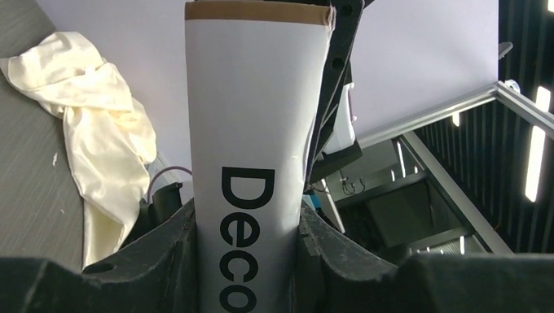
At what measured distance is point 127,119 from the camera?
0.731 m

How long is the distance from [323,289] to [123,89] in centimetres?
73.7

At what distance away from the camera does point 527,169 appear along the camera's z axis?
9.728 feet

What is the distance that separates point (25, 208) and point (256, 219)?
49.8 centimetres

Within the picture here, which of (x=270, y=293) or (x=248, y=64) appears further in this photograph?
(x=270, y=293)

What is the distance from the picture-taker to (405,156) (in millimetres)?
4496

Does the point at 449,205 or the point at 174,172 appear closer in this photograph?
the point at 174,172

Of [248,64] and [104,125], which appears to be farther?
[104,125]

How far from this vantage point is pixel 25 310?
33mm

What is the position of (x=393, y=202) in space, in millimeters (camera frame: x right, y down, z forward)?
(1230, 487, 3858)

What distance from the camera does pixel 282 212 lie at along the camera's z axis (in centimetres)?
10.2

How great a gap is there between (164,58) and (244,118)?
0.776m

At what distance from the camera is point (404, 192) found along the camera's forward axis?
386.2 cm

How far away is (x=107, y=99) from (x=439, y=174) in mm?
4112

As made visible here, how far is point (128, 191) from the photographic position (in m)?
0.633

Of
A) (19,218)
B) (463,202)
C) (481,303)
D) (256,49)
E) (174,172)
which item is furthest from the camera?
(463,202)

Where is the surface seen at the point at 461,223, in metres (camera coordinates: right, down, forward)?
(1.936, 0.713, 3.846)

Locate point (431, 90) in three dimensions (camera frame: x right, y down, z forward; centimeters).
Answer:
(39.8, -17.1, 94.1)

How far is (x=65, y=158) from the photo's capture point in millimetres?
575

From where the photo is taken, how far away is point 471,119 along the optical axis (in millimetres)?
3543

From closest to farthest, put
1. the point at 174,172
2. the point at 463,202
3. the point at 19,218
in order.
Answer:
the point at 19,218 → the point at 174,172 → the point at 463,202

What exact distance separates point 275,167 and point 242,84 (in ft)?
0.080

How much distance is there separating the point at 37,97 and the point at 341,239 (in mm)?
611
